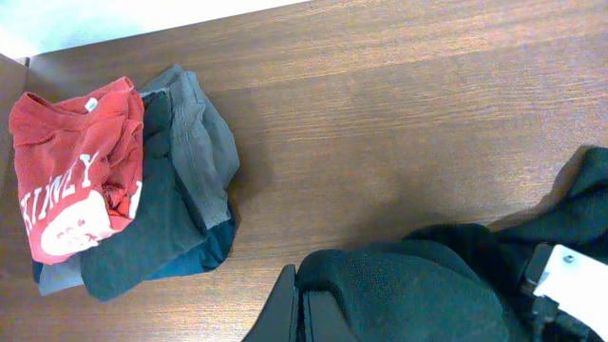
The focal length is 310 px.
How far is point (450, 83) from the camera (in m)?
0.442
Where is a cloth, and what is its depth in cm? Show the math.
Pixel: (77, 136)
Endpoints: (18, 181), (141, 162)
Apparent span = sqrt((141 - 18)^2 + (181 - 162)^2) = 124 px
True span ≈ 14.0 cm
Depth = focal length * true span / apparent span = 310 * 14.0 / 124 = 35.0 cm
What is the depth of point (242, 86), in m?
0.503
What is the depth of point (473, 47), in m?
0.450
